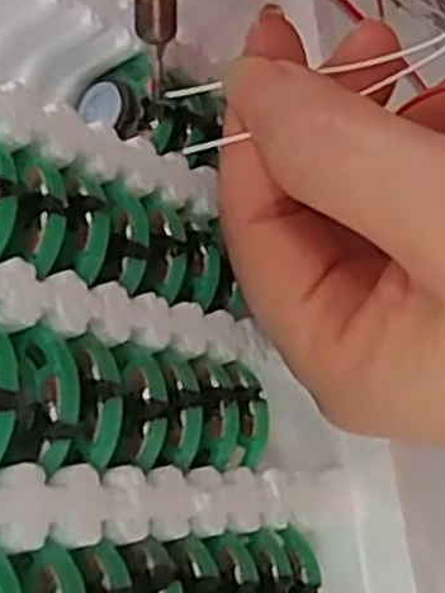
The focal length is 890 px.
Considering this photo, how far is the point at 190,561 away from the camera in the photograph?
161 mm

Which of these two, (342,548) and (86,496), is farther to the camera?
(342,548)

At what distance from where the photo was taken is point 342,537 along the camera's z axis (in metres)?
0.204

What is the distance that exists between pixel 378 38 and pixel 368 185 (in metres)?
0.044

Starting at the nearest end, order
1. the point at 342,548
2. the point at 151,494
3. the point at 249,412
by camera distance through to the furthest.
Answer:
the point at 151,494 → the point at 249,412 → the point at 342,548

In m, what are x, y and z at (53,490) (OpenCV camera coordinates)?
(-0.025, 0.029, 0.140)

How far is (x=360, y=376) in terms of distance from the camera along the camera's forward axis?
6.59 inches

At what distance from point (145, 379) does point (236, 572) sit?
0.129 feet

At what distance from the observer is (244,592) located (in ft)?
0.544

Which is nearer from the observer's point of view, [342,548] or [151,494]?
[151,494]

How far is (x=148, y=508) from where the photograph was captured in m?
0.155

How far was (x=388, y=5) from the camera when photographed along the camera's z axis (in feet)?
0.882

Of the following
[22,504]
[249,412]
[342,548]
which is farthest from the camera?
[342,548]

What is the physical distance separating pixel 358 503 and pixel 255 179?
7.8cm

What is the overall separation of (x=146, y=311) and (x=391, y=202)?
0.051 metres

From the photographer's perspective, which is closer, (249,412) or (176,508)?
(176,508)

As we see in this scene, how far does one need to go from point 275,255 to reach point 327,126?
0.034 m

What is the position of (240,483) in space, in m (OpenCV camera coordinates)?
(0.004, 0.036, 0.176)

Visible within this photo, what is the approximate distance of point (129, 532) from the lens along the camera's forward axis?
0.151 metres

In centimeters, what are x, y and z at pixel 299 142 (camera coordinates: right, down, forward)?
(1.4, -2.7, 15.5)

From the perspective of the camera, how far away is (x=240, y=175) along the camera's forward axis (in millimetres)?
182

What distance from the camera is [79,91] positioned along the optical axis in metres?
0.197
